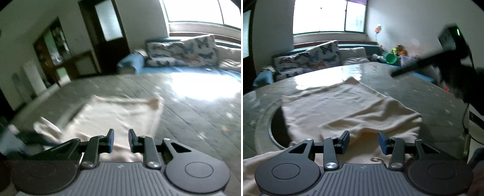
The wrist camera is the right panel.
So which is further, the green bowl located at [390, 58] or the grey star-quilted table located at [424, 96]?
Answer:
The green bowl.
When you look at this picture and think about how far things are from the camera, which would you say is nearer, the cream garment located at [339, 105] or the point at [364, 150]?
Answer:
The point at [364, 150].
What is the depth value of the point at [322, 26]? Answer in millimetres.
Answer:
2138 millimetres.
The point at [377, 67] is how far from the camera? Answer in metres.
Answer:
0.674 metres.
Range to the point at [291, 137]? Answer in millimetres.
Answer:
179 millimetres.
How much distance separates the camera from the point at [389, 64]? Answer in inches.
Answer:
85.6 inches.
